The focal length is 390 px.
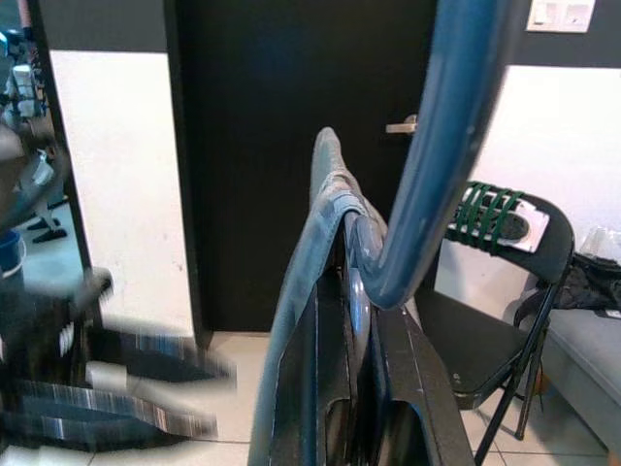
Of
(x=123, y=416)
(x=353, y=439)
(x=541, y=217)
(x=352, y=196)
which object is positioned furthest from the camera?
(x=541, y=217)

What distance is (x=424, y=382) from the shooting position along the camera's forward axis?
0.222 ft

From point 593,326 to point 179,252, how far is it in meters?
1.040

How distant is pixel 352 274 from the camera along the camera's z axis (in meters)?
0.084

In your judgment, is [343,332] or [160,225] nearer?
[343,332]

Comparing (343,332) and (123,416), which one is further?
(123,416)

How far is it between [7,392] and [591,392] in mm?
1067

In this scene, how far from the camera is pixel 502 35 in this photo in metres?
0.052

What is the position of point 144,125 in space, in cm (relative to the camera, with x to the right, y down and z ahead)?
(-40.1, -24.1, 93.8)

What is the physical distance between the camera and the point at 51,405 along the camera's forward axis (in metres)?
0.144

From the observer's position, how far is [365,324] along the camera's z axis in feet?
0.253

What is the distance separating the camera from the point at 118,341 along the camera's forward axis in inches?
7.90

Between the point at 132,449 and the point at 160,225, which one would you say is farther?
the point at 160,225

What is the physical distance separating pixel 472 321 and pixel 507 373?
0.478 ft

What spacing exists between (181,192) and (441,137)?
101.8 cm

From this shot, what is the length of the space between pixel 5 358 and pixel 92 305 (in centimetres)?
5.7

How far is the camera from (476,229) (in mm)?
826

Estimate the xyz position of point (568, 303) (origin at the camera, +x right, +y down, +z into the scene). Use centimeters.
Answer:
(62.6, 18.9, 95.1)

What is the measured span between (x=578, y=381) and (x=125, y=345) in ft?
3.375

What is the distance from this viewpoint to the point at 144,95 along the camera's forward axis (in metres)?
0.918

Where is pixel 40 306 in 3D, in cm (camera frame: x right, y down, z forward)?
(-12.3, 3.7, 17.7)

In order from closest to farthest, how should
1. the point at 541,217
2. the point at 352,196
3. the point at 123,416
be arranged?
the point at 352,196 → the point at 123,416 → the point at 541,217

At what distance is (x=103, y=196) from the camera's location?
1.001 metres
